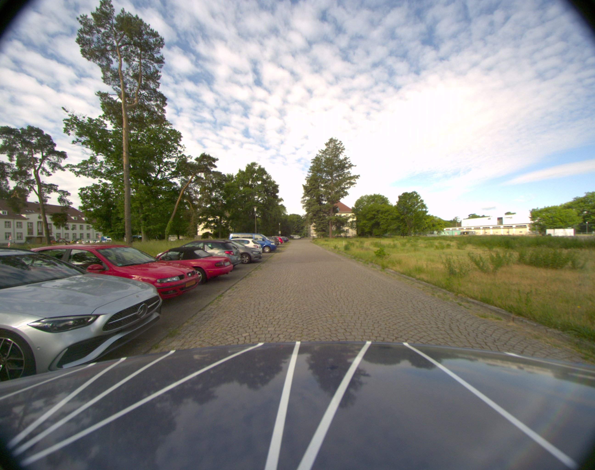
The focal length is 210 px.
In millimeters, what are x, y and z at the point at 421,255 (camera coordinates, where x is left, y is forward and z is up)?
(-8374, 14231, -1249)

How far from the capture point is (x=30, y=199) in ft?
122

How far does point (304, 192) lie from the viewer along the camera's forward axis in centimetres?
6728

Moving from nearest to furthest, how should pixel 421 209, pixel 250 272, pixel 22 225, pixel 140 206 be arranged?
pixel 250 272
pixel 140 206
pixel 421 209
pixel 22 225

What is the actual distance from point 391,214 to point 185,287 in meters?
62.6

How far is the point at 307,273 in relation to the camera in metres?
9.11

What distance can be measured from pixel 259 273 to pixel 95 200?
222ft

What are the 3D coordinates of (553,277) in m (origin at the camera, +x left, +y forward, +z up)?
(-8.31, 6.81, -1.30)

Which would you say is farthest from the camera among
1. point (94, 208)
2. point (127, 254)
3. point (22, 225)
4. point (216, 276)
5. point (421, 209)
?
point (22, 225)

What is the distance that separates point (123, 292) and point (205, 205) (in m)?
46.6

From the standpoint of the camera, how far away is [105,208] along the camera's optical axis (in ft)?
180

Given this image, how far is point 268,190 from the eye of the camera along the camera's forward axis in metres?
72.4

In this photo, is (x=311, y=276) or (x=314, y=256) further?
(x=314, y=256)

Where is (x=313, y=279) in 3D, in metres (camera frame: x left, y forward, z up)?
(-0.56, 7.67, -1.56)

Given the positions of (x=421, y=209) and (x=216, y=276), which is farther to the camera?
(x=421, y=209)

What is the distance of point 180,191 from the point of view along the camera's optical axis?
1989 inches

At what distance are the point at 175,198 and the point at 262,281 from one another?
46555 mm

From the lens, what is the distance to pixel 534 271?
7.79 m

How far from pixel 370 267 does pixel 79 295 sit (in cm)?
1055

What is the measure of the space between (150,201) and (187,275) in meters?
43.5

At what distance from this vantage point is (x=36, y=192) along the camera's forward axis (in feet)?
120

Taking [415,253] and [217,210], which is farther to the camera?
[217,210]

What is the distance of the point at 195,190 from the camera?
146 feet
